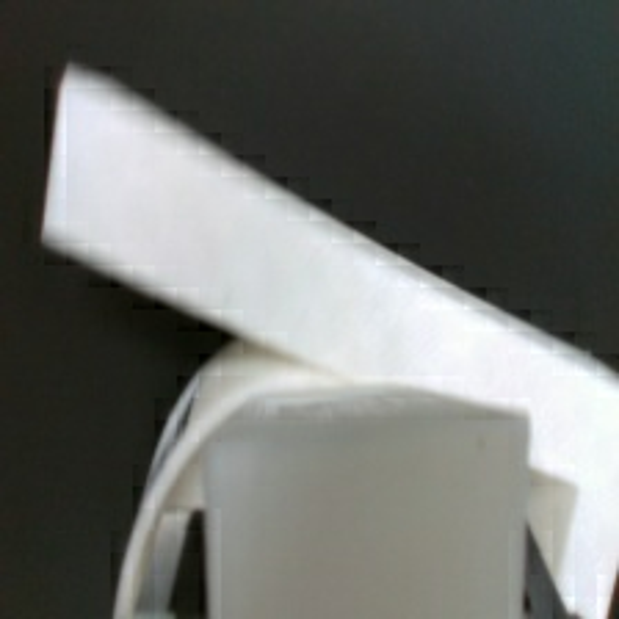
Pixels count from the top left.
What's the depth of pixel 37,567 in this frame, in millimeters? Seen from the camera, pixel 37,567 lies at a depth of 144 mm.
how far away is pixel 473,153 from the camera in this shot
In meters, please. The camera is separated from pixel 473,153 by 0.145 m.
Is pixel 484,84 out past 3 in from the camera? Yes
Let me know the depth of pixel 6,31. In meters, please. Pixel 6,31 appears at a camera distance of 0.124 m.
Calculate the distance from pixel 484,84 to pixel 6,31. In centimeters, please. The Euclidean distance from pixel 484,84 to pixel 6,31 measures 14.4 cm.
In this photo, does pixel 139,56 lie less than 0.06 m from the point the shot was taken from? No
